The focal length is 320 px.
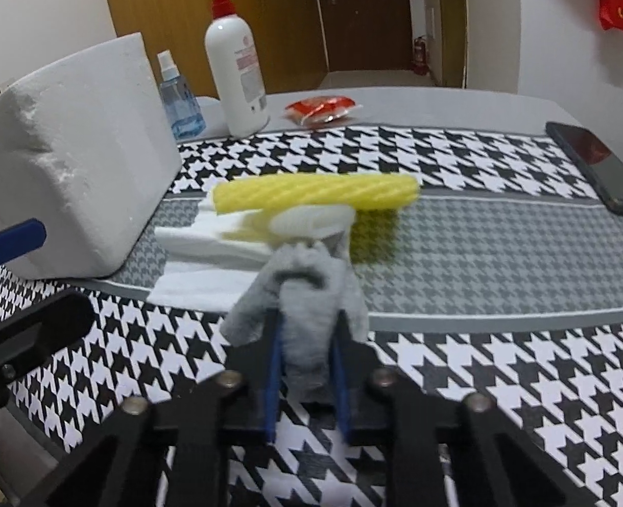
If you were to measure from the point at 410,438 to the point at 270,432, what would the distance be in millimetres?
34

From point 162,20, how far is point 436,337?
1631 mm

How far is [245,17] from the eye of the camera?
132.2cm

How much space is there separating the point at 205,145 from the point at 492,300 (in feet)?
1.128

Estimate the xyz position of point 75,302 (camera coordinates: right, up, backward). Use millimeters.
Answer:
(-75, -17, -79)

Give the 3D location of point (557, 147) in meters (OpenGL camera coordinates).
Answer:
(0.271, 0.111, -0.249)

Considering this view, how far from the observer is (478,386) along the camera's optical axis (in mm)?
120

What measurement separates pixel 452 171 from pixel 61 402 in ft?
1.108

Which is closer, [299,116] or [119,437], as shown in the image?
[119,437]

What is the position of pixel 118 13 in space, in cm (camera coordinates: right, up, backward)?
(-97.6, 120.1, -99.9)

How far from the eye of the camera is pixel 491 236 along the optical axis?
18.2 cm

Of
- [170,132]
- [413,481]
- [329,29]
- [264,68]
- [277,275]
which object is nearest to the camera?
[413,481]

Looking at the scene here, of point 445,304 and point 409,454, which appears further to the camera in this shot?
point 445,304

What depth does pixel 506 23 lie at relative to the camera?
2.736 feet

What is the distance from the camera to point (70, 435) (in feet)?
0.385

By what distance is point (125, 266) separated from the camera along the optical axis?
215 mm

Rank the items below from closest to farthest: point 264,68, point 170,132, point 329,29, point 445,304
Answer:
point 445,304, point 170,132, point 264,68, point 329,29

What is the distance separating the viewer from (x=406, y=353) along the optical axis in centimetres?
14.0

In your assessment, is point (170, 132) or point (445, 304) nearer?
point (445, 304)

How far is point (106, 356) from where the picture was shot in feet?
0.514

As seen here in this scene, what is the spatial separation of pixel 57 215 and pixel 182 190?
0.444 feet

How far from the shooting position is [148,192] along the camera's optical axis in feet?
0.821
